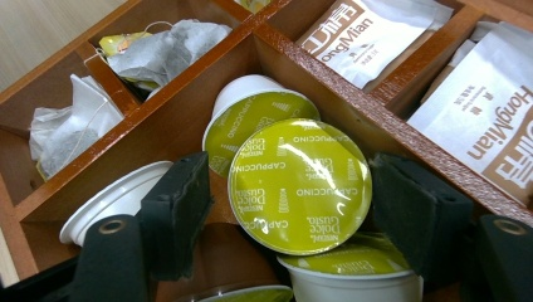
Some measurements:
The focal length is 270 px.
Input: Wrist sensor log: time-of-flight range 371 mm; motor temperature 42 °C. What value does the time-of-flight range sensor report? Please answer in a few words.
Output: 371 mm
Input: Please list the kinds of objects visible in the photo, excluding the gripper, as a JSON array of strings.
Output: ["wooden compartment box", "coffee capsules", "tea bags", "paper sachets"]
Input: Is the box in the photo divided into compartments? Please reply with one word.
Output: Yes
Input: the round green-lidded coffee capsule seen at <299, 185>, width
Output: 4.6 cm.
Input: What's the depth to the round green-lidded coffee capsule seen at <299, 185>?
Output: 9.9 cm.
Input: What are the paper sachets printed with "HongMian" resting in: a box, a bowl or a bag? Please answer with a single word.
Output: Box
